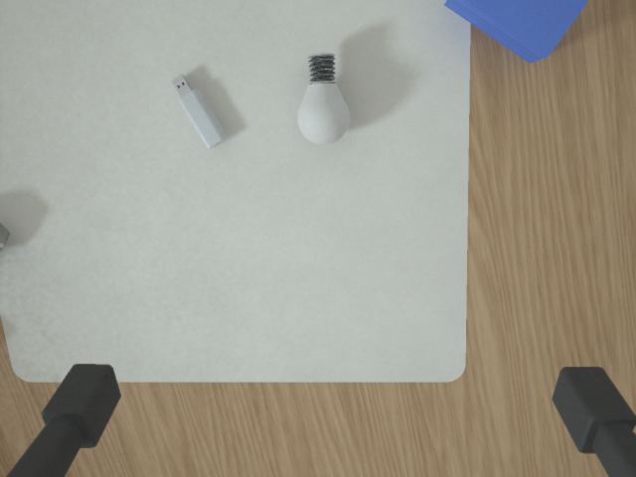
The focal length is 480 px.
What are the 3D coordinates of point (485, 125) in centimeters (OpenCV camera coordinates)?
(10.5, -7.1, 30.3)

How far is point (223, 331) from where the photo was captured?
0.354 meters

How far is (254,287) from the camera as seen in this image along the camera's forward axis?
13.54 inches

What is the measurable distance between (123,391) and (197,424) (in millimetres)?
63

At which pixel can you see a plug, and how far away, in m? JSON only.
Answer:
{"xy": [199, 112], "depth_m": 0.308}

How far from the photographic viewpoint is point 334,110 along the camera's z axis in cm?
28.1

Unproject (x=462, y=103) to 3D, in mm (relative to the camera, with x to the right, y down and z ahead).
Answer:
(90, -84, 301)

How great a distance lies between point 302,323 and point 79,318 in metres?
0.170

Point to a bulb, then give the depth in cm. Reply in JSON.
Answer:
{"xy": [323, 103], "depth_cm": 28.1}

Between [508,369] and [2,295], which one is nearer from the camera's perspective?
[508,369]

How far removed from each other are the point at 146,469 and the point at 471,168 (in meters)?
0.342

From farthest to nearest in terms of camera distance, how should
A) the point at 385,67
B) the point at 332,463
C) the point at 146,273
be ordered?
the point at 332,463
the point at 146,273
the point at 385,67

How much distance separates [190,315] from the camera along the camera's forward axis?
0.354m

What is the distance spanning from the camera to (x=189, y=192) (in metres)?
0.332

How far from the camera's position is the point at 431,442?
1.179 feet

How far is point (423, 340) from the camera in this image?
0.341 metres

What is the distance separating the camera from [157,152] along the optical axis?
1.075 ft

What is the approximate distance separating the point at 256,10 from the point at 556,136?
0.203m

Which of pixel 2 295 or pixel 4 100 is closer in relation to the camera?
pixel 4 100
